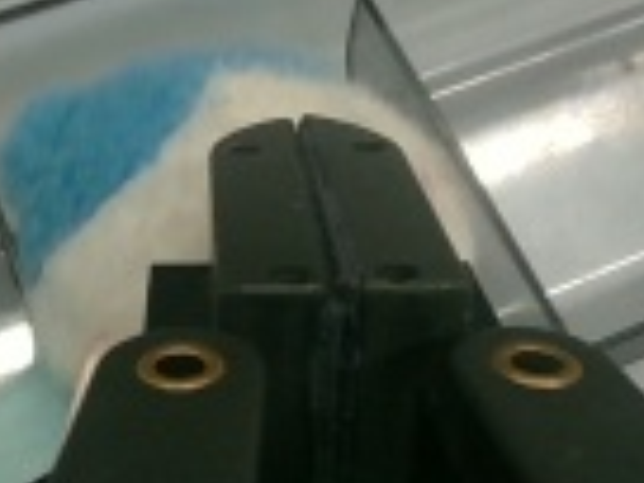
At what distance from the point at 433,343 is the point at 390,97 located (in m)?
0.071

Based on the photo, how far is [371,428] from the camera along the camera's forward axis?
0.086 meters

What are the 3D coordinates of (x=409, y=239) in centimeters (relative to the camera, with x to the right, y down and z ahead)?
(0.8, 0.0, 9.3)

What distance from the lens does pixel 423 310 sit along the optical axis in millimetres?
85

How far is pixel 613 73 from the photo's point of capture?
0.177 metres

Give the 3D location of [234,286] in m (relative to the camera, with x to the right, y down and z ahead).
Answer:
(-0.007, 0.004, 0.085)

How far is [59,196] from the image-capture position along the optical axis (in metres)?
0.123

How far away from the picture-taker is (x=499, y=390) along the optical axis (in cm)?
7.5

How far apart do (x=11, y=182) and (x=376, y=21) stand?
0.056 metres

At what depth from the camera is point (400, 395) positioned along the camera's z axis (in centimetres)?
8.6

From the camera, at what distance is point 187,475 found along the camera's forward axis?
0.065 meters

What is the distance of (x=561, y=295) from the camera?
15.9cm

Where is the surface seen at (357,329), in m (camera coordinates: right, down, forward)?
(0.003, 0.007, 0.085)

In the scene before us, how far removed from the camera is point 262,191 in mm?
100

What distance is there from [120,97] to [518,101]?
7.1 cm

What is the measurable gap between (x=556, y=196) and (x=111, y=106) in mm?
73
